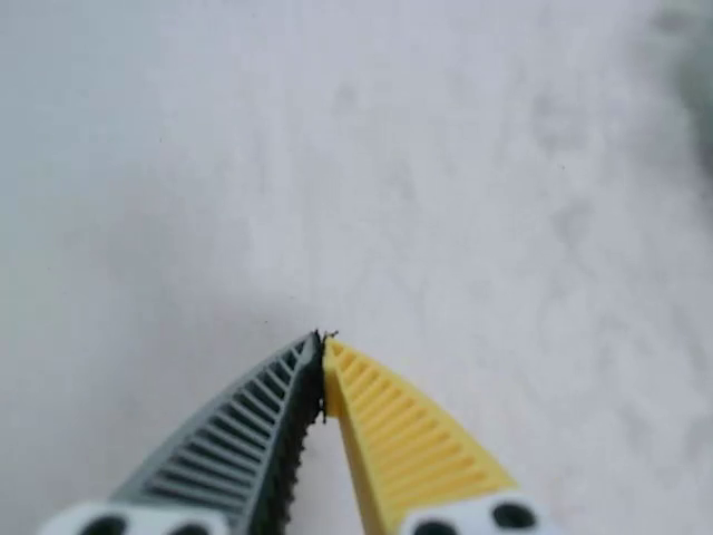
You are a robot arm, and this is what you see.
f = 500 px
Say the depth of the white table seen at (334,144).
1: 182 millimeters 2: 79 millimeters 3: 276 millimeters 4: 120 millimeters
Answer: 1: 182 millimeters
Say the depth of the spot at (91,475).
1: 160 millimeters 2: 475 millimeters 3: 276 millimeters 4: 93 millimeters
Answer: 1: 160 millimeters
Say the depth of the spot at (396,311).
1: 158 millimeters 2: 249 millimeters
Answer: 1: 158 millimeters
